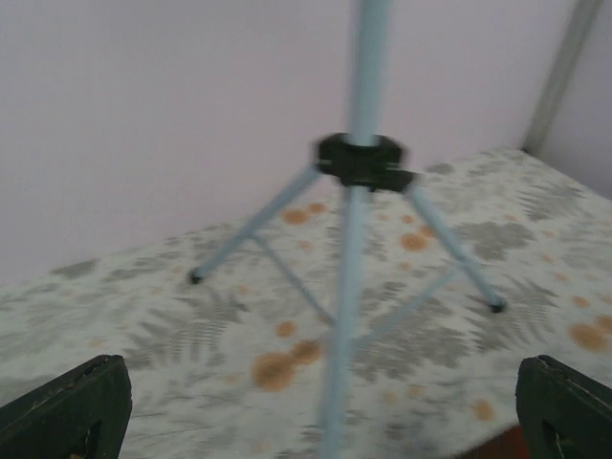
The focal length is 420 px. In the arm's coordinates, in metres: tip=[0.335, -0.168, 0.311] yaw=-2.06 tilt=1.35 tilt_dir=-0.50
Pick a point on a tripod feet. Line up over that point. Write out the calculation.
Tripod feet: at (495, 306)
Spot straight below the gripper: below the image
Gap right in the image ≈ 0.214 m
Gap up in the image ≈ 0.276 m
Image right, in the arm's axes = (cos(yaw), sin(yaw)) = (cos(-2.06), sin(-2.06)) = (-0.470, -0.883)
Image up, in the arm's axes = (-sin(yaw), cos(yaw)) = (0.883, -0.470)
Move = gap right × image right + gap up × image up = 0.214 × (-0.470, -0.883) + 0.276 × (0.883, -0.470) = (0.143, -0.319) m
Goal = tip + move = (0.335, -0.168) + (0.143, -0.319) = (0.478, -0.487) m
Distance to move = √(0.143² + (-0.319)²) = 0.350 m
Lined up already (within 0.02 m)? 0.350 ≥ 0.02, so no
